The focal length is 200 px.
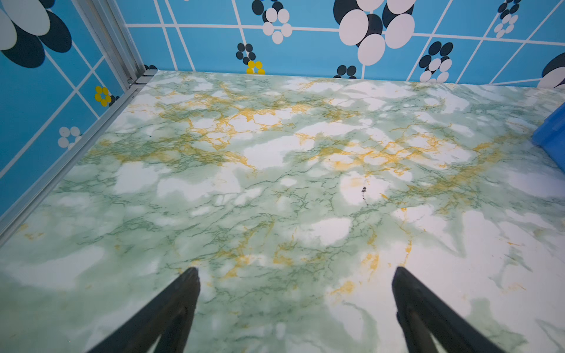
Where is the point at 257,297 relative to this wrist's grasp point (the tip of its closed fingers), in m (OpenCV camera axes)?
(-0.026, 0.045, 0.060)

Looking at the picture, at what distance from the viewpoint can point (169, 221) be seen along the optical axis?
0.614 feet

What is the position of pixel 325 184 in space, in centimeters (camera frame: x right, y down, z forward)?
(4.1, 1.8, 22.8)

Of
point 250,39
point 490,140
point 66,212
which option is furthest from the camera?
point 250,39

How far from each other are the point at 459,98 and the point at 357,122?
23.8 centimetres

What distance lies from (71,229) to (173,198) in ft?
0.269

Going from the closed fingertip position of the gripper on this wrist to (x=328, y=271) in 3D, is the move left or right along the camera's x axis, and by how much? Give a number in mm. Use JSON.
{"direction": "right", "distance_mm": 34}

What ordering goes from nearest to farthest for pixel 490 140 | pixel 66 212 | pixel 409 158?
1. pixel 66 212
2. pixel 409 158
3. pixel 490 140

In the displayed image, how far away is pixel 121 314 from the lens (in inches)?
5.58

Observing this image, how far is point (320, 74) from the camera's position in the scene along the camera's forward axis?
434mm

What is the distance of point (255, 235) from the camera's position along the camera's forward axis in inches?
7.30

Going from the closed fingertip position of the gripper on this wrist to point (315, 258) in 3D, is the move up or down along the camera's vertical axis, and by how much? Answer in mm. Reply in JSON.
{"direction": "down", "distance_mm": 26}

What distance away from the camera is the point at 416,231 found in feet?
0.653

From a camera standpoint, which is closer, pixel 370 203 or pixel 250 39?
pixel 370 203

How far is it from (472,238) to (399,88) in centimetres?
28.5

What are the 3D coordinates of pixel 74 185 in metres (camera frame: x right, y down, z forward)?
(-0.221, 0.018, 0.203)

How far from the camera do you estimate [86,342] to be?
131 mm

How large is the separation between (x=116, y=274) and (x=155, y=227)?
0.040 metres

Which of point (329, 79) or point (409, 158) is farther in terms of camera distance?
point (329, 79)

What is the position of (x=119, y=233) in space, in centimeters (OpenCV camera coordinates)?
(-15.2, 5.5, 17.6)

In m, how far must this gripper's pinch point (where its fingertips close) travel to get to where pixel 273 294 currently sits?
0.077

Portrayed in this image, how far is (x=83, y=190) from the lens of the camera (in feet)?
0.655

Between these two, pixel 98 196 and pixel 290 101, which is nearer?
pixel 98 196

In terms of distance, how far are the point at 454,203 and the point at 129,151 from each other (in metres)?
0.384

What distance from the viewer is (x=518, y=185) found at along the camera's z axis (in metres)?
0.245

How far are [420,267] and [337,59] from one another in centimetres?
38.1

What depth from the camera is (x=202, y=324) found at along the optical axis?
14.2 cm
